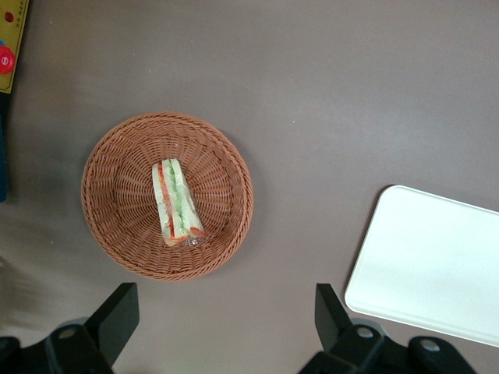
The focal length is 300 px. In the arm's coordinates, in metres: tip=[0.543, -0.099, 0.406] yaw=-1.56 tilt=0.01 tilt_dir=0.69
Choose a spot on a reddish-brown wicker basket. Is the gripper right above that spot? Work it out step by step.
Reddish-brown wicker basket: at (227, 156)
Spot straight below the gripper: (244, 190)
Offset right in the picture: about -0.028 m
Offset up in the picture: about 0.056 m
Picture right, in the arm's axes = (cos(yaw), sin(yaw)) = (cos(-1.56), sin(-1.56)) = (0.011, -1.000)
Picture up, in the arm's axes = (-sin(yaw), cos(yaw)) = (1.000, 0.011)
Move = offset right * picture right + offset up * picture up = -0.028 * (0.011, -1.000) + 0.056 * (1.000, 0.011) = (0.056, 0.029) m
Target = tip + move = (0.543, -0.099) + (0.056, 0.029) = (0.599, -0.070) m
Distance to move = sqrt(0.056^2 + 0.029^2) = 0.063 m
Lined up (within 0.02 m)? 0.063 >= 0.02, so no
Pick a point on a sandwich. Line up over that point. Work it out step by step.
Sandwich: at (177, 204)
Spot straight below the gripper: (244, 190)
Offset right in the picture: about -0.105 m
Offset up in the picture: about -0.016 m
Picture right, in the arm's axes = (cos(yaw), sin(yaw)) = (cos(-1.56), sin(-1.56)) = (0.011, -1.000)
Picture up, in the arm's axes = (-sin(yaw), cos(yaw)) = (1.000, 0.011)
Move = offset right * picture right + offset up * picture up = -0.105 * (0.011, -1.000) + (-0.016) * (1.000, 0.011) = (-0.017, 0.105) m
Target = tip + move = (0.543, -0.099) + (-0.017, 0.105) = (0.526, 0.006) m
Distance to move = sqrt((-0.017)^2 + 0.105^2) = 0.106 m
Lined up before the move (within 0.02 m)? 0.106 >= 0.02, so no
